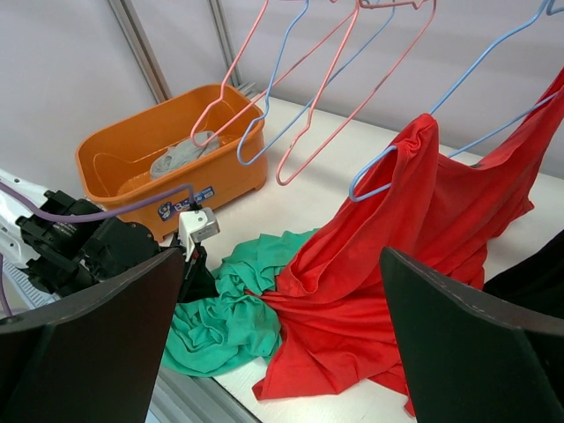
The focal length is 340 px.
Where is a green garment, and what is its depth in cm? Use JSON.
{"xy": [218, 334], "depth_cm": 54.9}
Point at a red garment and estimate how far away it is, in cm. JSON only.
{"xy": [439, 213], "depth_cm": 42.6}
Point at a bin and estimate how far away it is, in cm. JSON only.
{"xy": [116, 158], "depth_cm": 82.7}
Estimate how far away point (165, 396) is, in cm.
53.3
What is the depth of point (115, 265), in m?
0.41
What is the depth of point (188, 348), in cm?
55.5
